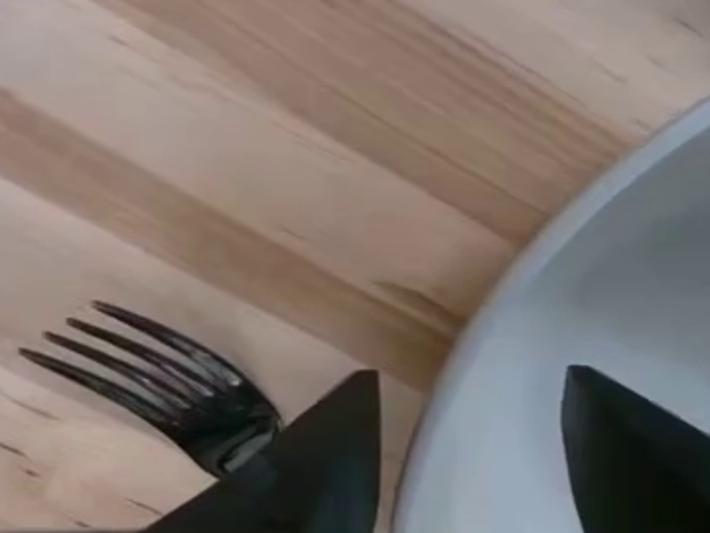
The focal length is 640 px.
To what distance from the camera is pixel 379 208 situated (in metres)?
0.143

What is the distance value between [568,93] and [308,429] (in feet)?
0.311

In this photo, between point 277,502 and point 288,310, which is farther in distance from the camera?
point 288,310

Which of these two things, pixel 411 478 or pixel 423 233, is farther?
pixel 423 233

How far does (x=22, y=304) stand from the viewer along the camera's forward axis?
152mm

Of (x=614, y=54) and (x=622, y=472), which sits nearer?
(x=622, y=472)

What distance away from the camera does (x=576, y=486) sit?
9.1cm

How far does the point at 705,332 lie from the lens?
0.143m

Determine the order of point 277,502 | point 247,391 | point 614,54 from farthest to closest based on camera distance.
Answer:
1. point 247,391
2. point 614,54
3. point 277,502

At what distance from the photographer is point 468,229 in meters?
0.143

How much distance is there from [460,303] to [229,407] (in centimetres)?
6.1

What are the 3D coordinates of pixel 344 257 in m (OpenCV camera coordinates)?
(-0.002, -0.002, 0.146)

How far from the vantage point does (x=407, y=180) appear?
141 mm

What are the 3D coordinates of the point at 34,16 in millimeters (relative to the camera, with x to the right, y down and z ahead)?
(-65, -51, 136)

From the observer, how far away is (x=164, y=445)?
0.524ft

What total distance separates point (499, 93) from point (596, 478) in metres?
0.084

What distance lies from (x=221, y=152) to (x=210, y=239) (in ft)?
0.064

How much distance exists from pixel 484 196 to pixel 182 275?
2.77 inches

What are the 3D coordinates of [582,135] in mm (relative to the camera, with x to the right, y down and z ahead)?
(50, -29, 137)

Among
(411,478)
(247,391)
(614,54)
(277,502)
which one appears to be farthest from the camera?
(247,391)

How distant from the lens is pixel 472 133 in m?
0.138

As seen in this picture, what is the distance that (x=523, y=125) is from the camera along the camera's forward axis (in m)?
0.137

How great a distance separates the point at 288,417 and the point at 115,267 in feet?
0.174
